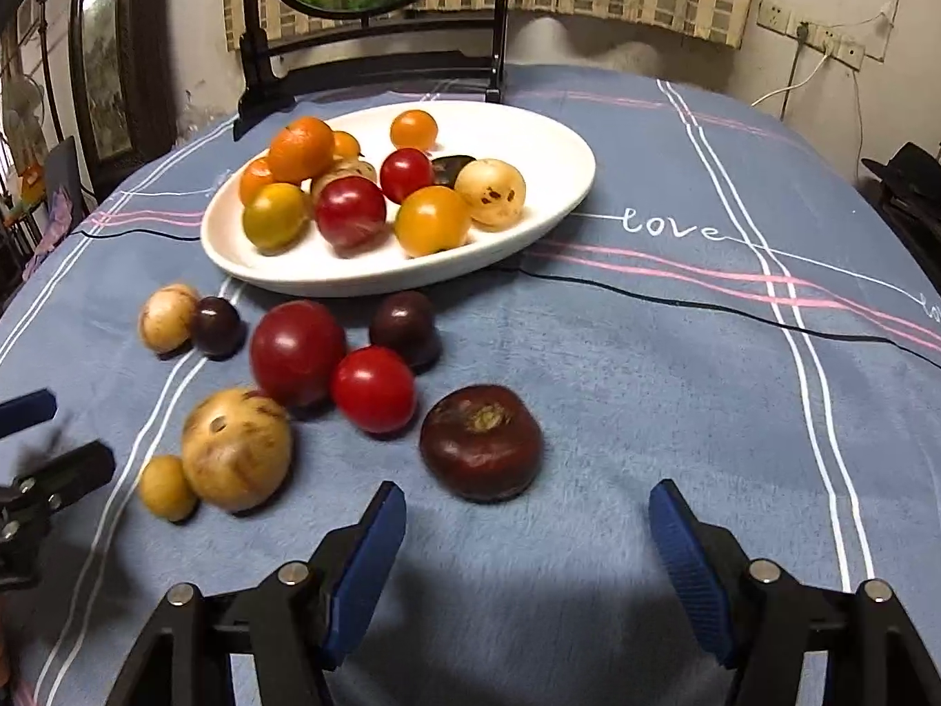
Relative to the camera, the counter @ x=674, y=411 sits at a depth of 6.3 in.
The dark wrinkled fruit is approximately 1.5 in in width.
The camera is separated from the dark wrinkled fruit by 5.1 in.
